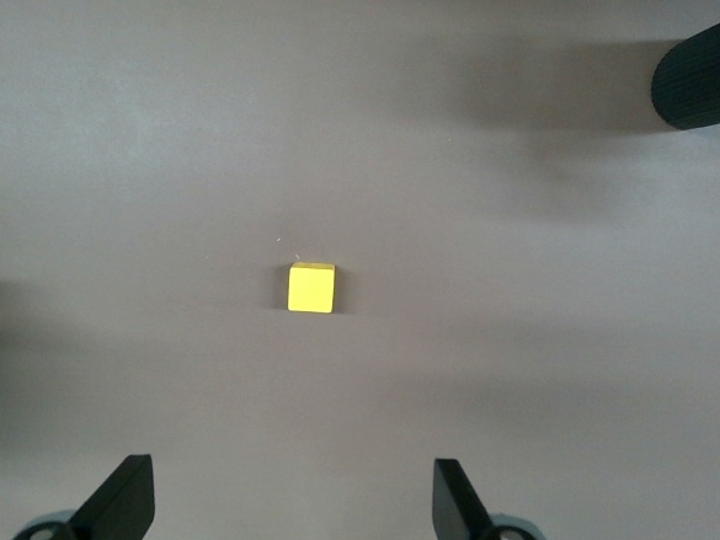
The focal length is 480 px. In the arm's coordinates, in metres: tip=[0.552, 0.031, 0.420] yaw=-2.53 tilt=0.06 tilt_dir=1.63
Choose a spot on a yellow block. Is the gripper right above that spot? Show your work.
Yellow block: pixel (310, 285)
Spot straight below the gripper: (327, 293)
Offset right in the picture: about -0.019 m
Offset up in the picture: about 0.010 m
Picture right, in the arm's axes = (cos(yaw), sin(yaw)) = (cos(-2.53), sin(-2.53)) = (-0.819, -0.574)
Picture up, in the arm's axes = (-sin(yaw), cos(yaw)) = (0.574, -0.819)
Move = offset right * picture right + offset up * picture up = -0.019 * (-0.819, -0.574) + 0.010 * (0.574, -0.819) = (0.021, 0.003) m
Goal = tip + move = (0.552, 0.031) + (0.021, 0.003) = (0.573, 0.034) m
Length of the move = sqrt(0.021^2 + 0.003^2) = 0.021 m
Lined up (within 0.02 m)? 0.021 >= 0.02, so no
